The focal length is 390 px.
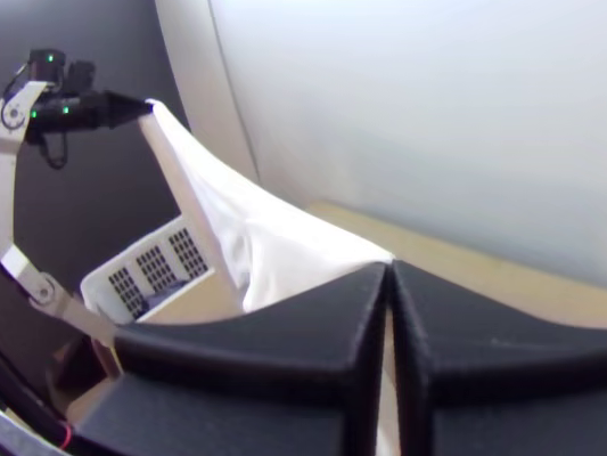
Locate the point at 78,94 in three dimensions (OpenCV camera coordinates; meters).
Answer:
(-0.343, -0.174, 0.483)

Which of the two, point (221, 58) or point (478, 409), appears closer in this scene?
point (478, 409)

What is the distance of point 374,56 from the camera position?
0.786 m

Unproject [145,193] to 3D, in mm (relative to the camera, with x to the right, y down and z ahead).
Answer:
(-734, -133, 1694)

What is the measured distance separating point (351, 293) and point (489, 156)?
74.2 cm

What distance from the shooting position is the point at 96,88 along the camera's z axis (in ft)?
4.778

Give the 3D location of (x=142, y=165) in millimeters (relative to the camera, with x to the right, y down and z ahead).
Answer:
(-736, -249, 1653)

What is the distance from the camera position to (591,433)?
0.096 feet

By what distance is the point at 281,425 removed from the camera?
1.55 inches

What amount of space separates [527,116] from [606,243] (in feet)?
0.995

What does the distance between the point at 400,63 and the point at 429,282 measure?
30.57 inches

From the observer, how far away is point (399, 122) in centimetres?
83.8

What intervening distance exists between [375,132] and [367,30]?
0.825 feet

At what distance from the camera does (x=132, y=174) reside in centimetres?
163.2

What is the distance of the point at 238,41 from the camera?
114.7 centimetres

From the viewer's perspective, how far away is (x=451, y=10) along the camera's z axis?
0.590 metres

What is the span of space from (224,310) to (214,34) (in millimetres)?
924

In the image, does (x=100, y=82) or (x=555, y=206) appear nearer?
(x=555, y=206)

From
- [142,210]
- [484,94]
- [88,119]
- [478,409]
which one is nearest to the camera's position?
[478,409]

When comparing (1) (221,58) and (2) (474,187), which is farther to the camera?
(1) (221,58)

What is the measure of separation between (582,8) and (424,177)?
523mm

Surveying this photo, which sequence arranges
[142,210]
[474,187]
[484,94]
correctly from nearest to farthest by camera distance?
[484,94], [474,187], [142,210]

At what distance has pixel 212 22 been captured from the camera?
3.964 ft
